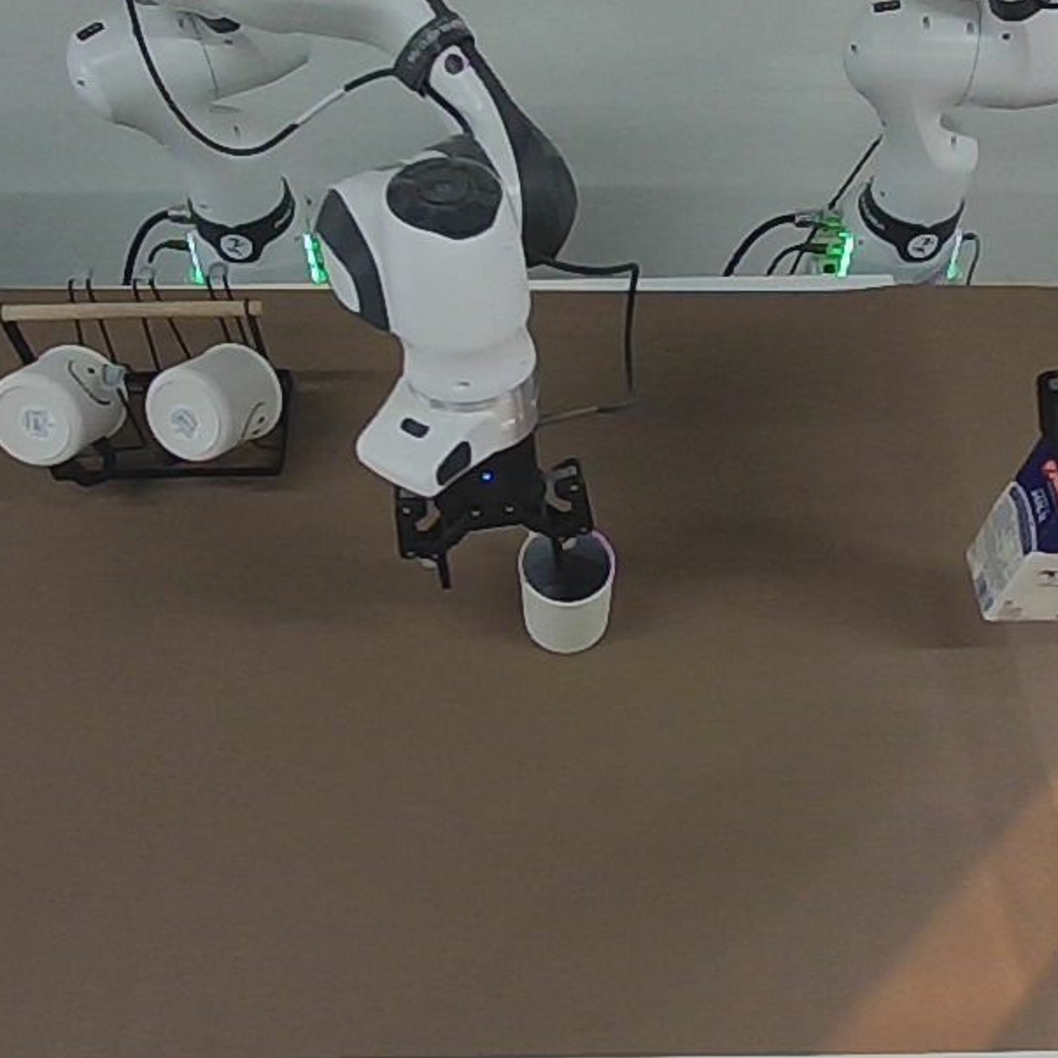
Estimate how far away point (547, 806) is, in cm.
89.3
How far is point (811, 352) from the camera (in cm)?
120.2
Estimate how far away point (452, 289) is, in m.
0.62
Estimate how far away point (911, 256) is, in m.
1.32
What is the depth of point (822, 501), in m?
1.08
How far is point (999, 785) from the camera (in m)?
0.91
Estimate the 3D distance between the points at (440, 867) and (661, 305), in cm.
67.5
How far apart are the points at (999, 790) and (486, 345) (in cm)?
58.6
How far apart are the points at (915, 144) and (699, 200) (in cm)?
76.6
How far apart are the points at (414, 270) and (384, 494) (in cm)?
48.6
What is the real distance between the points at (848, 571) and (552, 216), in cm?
48.5
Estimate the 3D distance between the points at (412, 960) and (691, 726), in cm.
29.6
